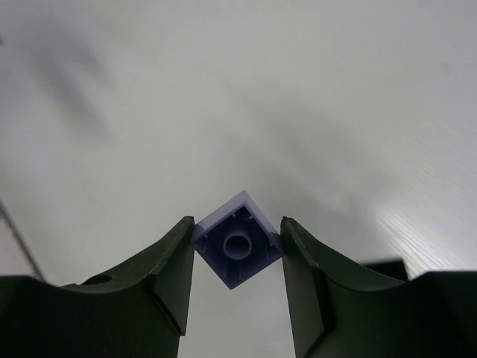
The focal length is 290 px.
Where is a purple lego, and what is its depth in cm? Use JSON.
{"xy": [235, 239], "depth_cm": 13.5}
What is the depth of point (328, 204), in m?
0.300
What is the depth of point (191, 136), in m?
0.364
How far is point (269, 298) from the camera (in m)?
0.316
